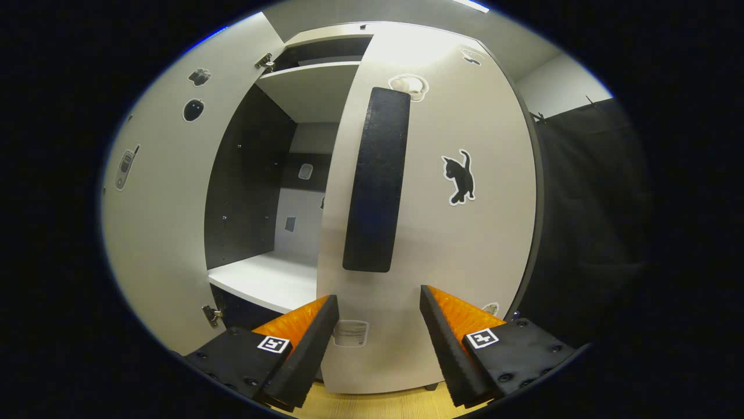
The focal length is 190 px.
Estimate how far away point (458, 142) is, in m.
0.164
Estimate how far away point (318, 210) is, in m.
0.497
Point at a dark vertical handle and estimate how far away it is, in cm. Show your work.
Pixel: (381, 160)
Edges: (354, 177), (402, 183)
Apparent span = sqrt((402 - 354)**2 + (183 - 177)**2) = 48 px
Actual span ~ 3.7 cm
Depth = focal length * actual span / apparent span = 190 * 3.7 / 48 = 14.6 cm
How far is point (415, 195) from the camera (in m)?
0.162
